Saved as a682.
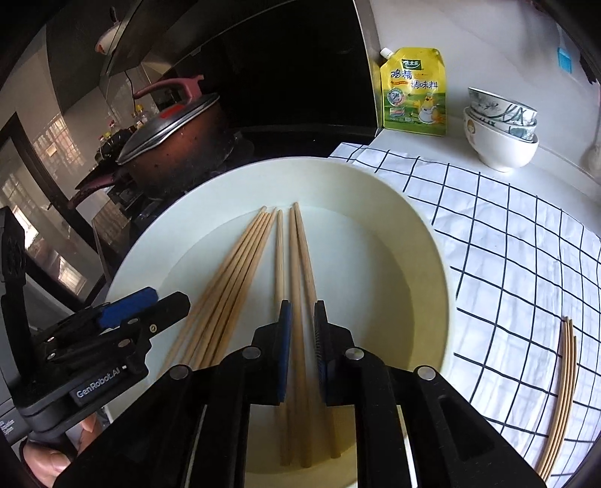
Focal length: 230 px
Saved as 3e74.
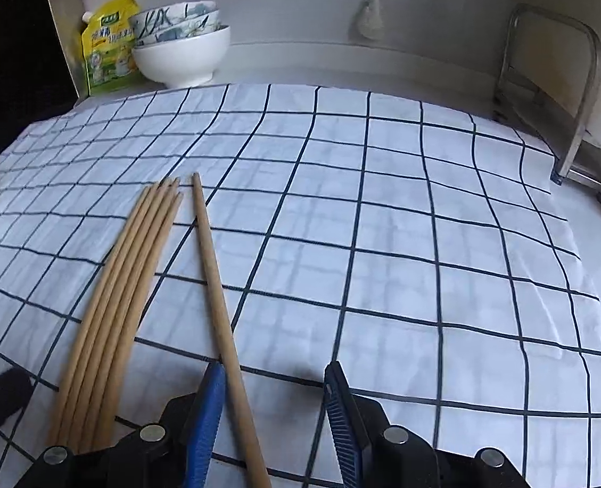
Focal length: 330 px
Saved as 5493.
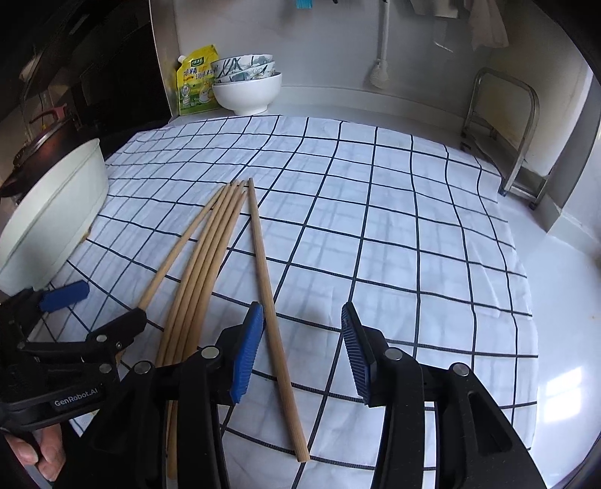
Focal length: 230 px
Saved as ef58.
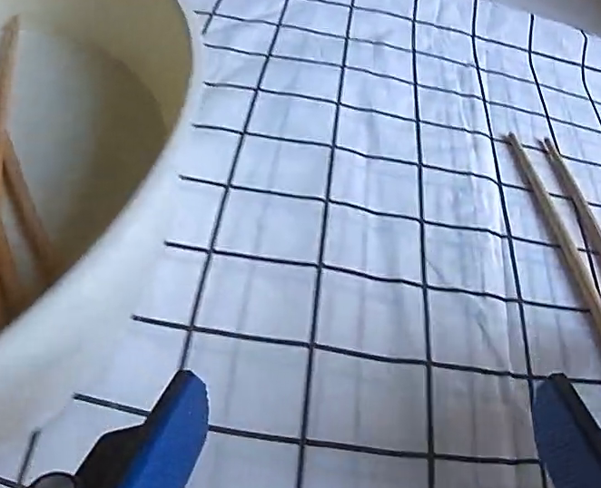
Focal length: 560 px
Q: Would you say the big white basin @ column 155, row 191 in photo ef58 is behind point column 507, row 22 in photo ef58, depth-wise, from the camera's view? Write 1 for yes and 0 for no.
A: 0
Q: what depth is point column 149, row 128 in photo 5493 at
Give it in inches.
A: The depth is 17.2 inches.
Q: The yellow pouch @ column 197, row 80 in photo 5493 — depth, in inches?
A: It's roughly 15.4 inches from the lens.
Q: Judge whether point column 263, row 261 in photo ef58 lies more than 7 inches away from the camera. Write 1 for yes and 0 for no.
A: 1
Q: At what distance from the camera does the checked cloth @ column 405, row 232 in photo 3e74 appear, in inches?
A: The checked cloth @ column 405, row 232 in photo 3e74 sits about 7.2 inches away.
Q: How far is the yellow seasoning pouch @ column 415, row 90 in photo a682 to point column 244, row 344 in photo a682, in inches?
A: I'd say 18.4 inches.
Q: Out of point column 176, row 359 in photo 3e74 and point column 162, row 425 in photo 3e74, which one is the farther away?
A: It's point column 176, row 359 in photo 3e74.
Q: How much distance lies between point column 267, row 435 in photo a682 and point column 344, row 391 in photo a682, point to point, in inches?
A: roughly 4.0 inches
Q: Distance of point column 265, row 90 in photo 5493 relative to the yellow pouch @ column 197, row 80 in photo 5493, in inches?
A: Close to 9.2 inches.
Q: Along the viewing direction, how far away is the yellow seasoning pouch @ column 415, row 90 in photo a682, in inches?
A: The camera is 11.8 inches from the yellow seasoning pouch @ column 415, row 90 in photo a682.
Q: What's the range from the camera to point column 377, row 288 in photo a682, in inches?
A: Estimated at 6.8 inches.
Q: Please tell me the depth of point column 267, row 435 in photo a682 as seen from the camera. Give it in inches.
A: About 4.8 inches.
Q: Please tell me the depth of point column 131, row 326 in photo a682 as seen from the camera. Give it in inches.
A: Approximately 3.8 inches.
